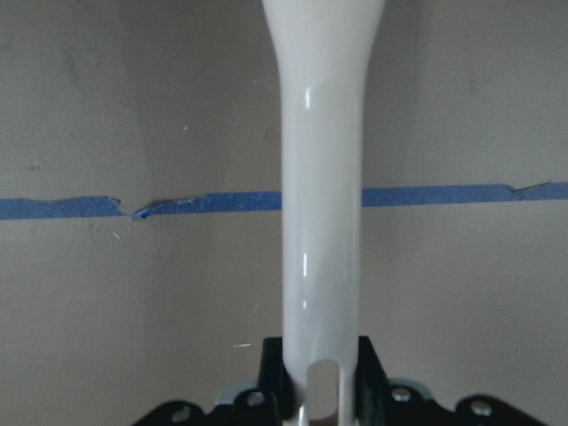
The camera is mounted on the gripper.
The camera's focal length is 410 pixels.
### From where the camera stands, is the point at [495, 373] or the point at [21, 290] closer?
point at [21, 290]

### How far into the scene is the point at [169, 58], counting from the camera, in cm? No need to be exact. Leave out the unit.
16

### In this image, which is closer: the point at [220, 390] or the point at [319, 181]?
point at [319, 181]

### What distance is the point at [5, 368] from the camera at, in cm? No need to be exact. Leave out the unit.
22

